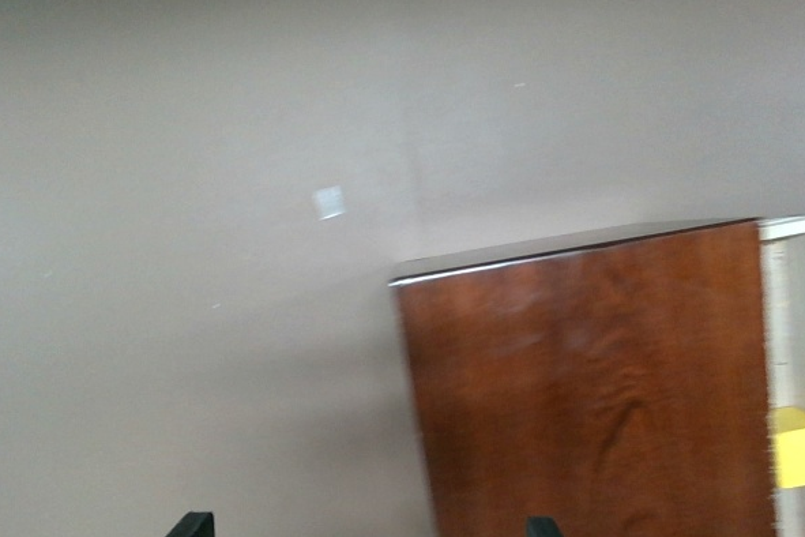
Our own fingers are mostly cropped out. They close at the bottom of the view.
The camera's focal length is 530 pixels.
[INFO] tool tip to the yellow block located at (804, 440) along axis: 260 millimeters.
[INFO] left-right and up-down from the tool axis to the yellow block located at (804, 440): Right by 336 millimeters, then down by 53 millimeters.
